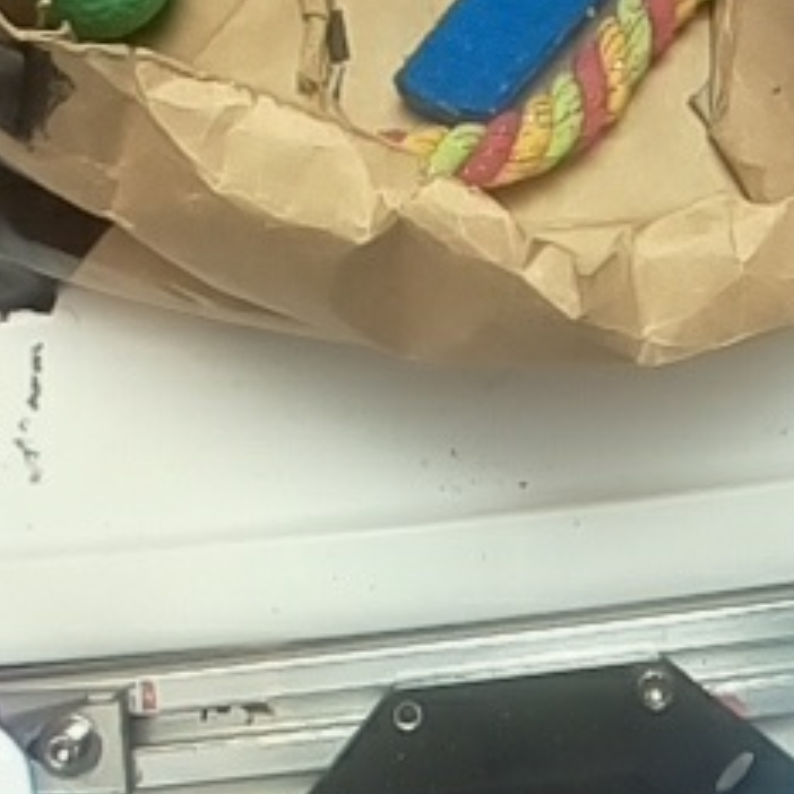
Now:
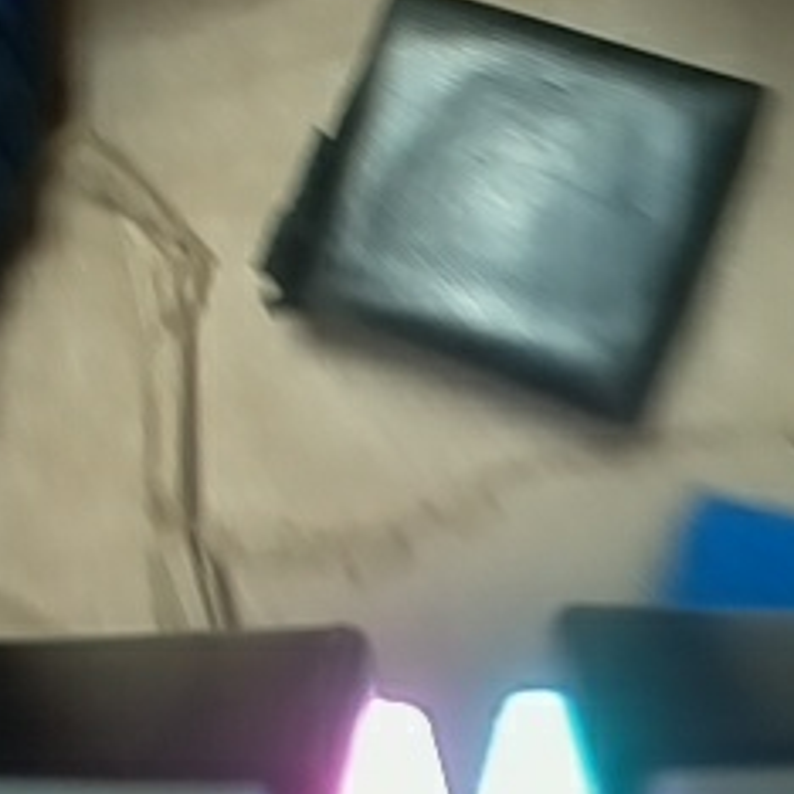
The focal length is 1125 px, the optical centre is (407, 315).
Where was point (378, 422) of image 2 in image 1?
out of view
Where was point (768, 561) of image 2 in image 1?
out of view
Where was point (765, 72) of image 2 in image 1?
out of view
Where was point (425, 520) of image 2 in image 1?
out of view
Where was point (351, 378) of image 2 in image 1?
out of view
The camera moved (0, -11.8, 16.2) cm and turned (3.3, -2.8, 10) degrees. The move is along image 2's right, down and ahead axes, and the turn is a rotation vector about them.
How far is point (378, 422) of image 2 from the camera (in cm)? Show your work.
Match in image 1: out of view, so can't triangulate
Depth ≈ 14.6 cm
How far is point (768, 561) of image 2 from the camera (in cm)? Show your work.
Match in image 1: out of view, so can't triangulate
Depth ≈ 12.3 cm
